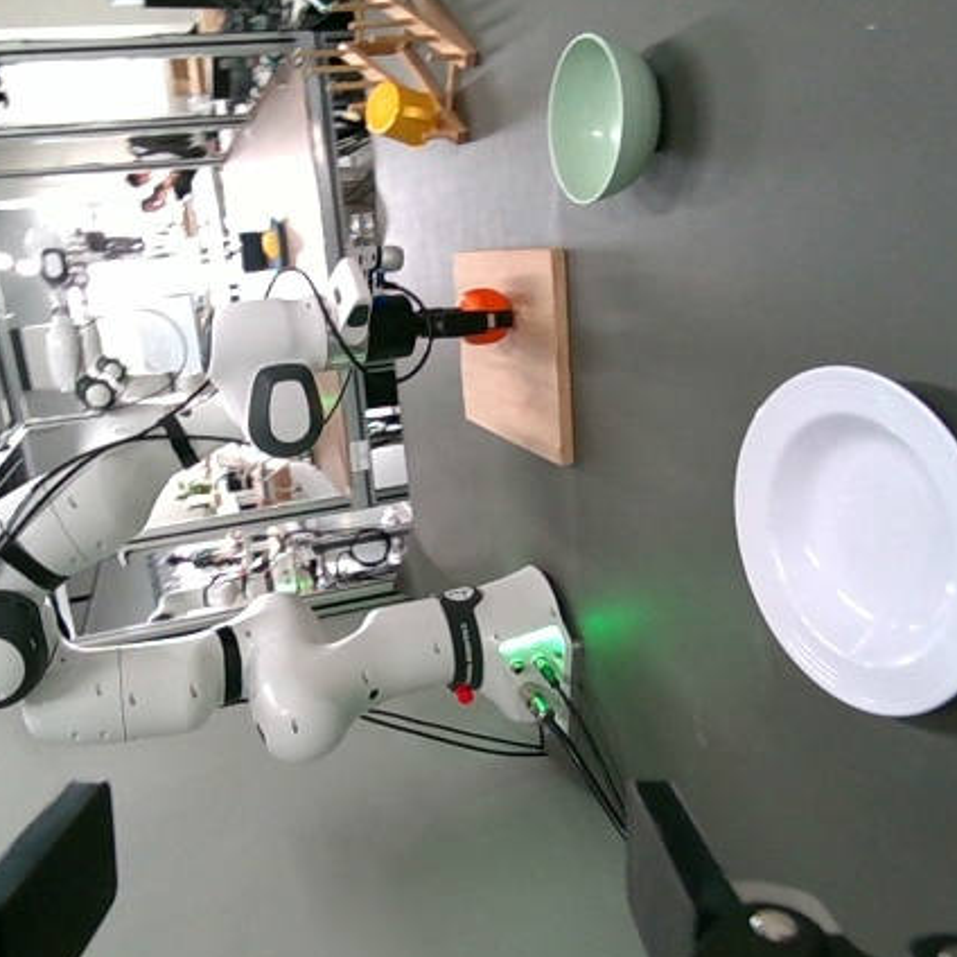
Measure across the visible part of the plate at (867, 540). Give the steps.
Real size ≈ 21.4 cm
Edge pixels: (812, 371), (925, 712)
Apparent size = √((925 - 812)² + (712 - 371)²) = 359 px
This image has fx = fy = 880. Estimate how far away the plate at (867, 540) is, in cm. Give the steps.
Depth = focal length × real size / apparent size = 880 × 21.4 / 359 = 52.5 cm
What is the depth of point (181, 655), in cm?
100.5
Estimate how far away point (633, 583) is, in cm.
90.0
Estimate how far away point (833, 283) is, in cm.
56.5
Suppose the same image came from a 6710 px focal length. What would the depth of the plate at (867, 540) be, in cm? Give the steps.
Depth = focal length × real size / apparent size = 6710 × 21.4 / 359 = 400.0 cm
